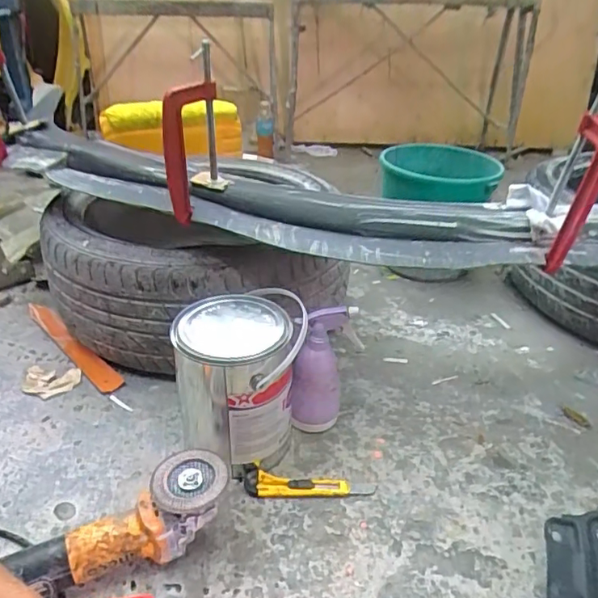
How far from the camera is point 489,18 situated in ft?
6.932

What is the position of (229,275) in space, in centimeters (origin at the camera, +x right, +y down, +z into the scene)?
(-10.8, -3.6, 83.0)

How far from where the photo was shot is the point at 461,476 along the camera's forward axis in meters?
0.780

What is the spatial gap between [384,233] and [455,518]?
400 mm

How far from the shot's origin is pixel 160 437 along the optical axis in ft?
2.687

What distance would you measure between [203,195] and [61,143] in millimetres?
305

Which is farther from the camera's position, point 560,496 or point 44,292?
point 44,292

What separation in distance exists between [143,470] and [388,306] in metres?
0.637

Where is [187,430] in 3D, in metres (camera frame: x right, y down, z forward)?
(-0.173, 0.203, 0.823)

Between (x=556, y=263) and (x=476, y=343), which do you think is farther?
(x=476, y=343)

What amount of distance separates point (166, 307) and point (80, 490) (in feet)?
0.944

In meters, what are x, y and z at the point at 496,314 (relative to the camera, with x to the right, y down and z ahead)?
(0.434, 0.035, 1.171)

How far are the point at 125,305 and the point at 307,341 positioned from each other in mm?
301

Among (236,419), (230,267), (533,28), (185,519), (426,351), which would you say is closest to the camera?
(185,519)

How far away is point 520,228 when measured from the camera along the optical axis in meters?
0.760

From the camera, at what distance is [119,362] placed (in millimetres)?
932

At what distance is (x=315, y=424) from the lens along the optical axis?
82.8 centimetres

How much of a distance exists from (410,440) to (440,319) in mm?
381

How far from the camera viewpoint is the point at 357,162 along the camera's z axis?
88.10 inches

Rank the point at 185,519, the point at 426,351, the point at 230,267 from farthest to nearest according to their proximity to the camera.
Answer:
the point at 426,351 → the point at 230,267 → the point at 185,519

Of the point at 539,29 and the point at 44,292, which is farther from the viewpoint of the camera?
the point at 539,29

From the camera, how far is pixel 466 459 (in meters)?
0.808

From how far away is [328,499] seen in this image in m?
0.733
